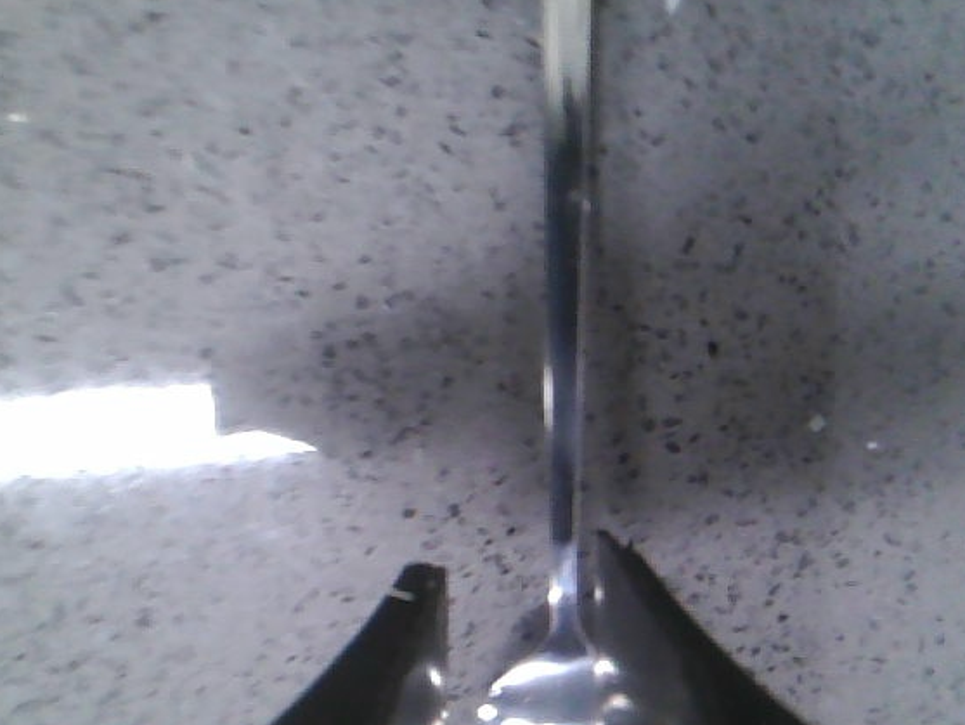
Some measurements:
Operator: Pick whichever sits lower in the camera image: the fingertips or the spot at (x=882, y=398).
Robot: the fingertips
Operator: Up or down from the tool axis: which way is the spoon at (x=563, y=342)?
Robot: up
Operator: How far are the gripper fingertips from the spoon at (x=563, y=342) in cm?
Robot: 6.2 centimeters
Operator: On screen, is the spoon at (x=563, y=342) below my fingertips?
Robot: no
